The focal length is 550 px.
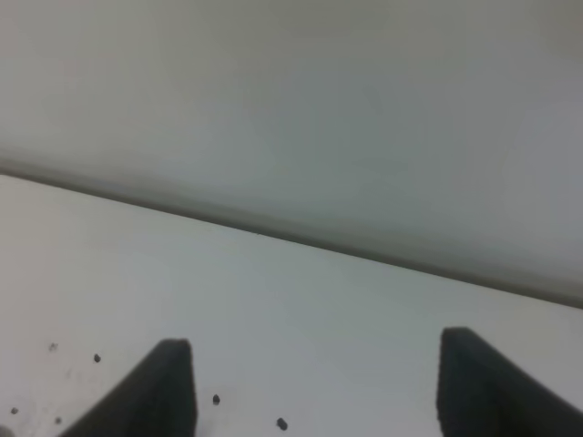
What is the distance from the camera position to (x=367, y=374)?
0.546 m

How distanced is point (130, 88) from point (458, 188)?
1.236 ft

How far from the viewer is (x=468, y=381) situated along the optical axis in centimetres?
10.4

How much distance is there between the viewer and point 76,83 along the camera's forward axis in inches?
25.64

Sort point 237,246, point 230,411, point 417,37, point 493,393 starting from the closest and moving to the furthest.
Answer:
point 493,393 < point 417,37 < point 230,411 < point 237,246

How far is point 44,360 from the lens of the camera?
658 millimetres

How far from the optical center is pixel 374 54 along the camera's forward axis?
0.467 metres

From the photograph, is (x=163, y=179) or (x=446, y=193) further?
(x=163, y=179)

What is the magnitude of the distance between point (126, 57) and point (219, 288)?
0.275m

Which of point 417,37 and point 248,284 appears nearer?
point 417,37

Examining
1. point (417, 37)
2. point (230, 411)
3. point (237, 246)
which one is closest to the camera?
point (417, 37)

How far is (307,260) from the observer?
0.639 meters

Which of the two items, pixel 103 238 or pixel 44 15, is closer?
pixel 44 15

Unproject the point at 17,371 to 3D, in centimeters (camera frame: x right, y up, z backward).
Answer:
(-32.3, -17.8, -65.9)

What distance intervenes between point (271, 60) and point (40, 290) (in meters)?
0.443

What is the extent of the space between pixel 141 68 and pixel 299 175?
0.209 metres

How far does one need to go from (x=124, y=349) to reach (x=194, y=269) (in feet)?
0.399

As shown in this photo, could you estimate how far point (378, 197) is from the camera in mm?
633

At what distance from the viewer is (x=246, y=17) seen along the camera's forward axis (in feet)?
1.583

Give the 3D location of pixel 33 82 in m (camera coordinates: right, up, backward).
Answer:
(-0.314, 0.171, -0.680)

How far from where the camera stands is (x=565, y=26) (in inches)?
15.49

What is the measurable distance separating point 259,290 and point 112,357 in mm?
184

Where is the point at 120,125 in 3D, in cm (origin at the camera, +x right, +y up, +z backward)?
(-21.2, 12.1, -69.2)
